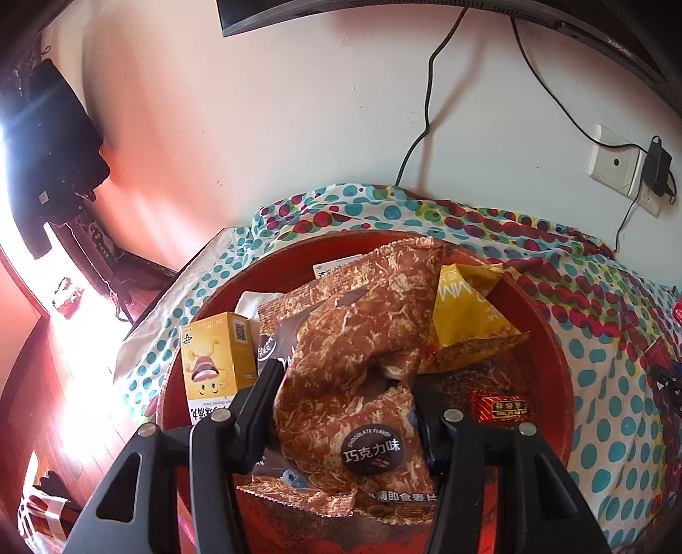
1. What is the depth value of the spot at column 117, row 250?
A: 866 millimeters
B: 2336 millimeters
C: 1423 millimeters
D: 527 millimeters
C
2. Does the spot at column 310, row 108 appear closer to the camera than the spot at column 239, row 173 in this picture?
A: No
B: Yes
B
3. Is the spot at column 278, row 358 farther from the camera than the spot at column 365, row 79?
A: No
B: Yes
A
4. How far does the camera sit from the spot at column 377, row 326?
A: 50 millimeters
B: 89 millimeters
B
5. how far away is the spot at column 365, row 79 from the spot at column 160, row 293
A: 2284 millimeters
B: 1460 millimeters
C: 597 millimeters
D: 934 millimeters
C
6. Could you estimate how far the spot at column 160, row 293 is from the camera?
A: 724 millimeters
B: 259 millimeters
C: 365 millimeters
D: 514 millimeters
D
